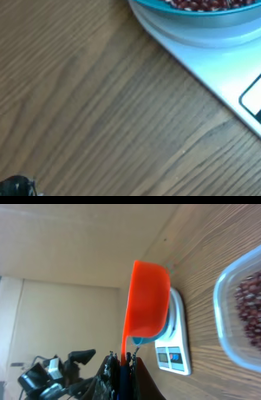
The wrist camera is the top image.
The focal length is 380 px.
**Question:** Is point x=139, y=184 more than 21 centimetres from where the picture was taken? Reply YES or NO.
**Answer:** YES.

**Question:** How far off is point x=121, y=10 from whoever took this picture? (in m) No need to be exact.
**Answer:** 0.33

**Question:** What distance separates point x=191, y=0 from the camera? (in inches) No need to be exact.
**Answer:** 10

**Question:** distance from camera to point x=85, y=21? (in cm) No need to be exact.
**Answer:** 34

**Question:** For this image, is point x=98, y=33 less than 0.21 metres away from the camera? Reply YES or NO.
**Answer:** NO.

